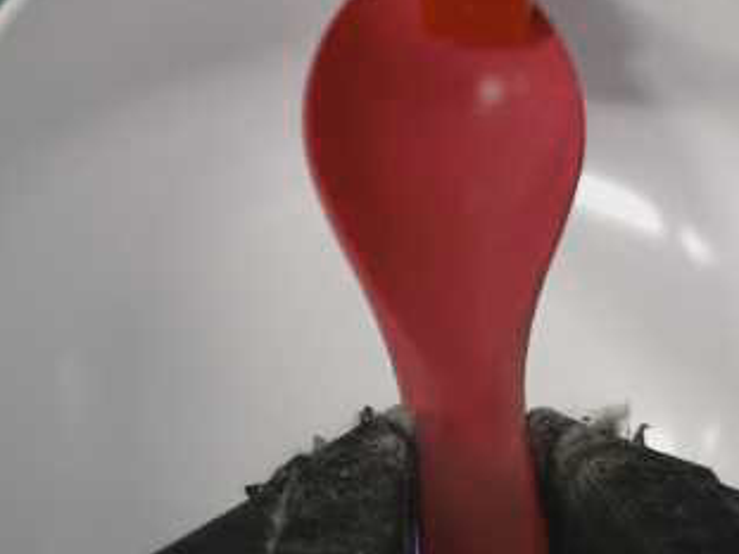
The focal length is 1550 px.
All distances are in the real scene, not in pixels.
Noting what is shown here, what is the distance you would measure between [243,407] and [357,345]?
22 mm

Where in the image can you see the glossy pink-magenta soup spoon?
(447, 200)

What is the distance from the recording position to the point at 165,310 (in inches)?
9.99

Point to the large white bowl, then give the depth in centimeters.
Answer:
(74,272), 24.0 centimeters

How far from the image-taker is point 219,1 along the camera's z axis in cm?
23.8

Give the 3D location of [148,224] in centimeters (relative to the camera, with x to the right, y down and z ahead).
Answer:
(-3.5, -0.8, 24.9)

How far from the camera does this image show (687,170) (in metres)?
0.252

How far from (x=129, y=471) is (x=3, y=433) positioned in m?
0.026

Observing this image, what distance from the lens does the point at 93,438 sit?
24.4 cm

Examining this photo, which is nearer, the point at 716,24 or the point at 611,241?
the point at 716,24

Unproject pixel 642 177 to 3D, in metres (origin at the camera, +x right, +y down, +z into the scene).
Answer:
(0.045, -0.016, 0.257)

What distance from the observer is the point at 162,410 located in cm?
25.4

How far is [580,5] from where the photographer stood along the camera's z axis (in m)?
0.239

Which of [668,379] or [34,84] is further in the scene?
[668,379]

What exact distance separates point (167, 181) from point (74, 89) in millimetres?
24

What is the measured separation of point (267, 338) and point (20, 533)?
0.056m

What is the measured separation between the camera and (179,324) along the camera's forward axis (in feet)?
0.838

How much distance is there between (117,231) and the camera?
0.804 ft
